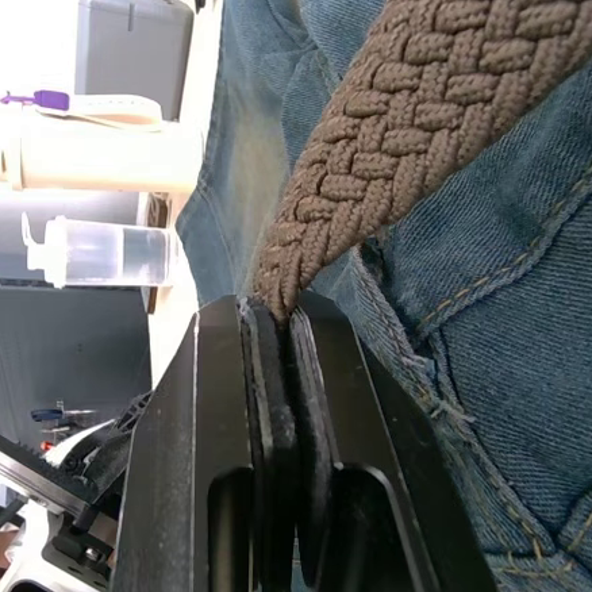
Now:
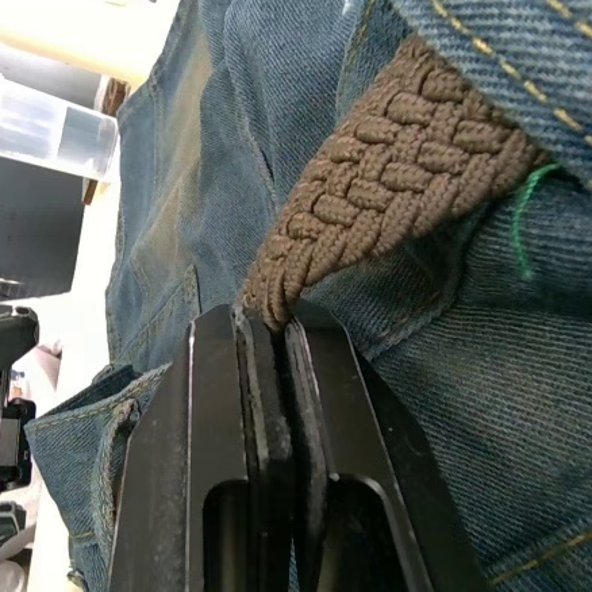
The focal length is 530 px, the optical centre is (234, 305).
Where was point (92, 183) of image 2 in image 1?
[152, 291]
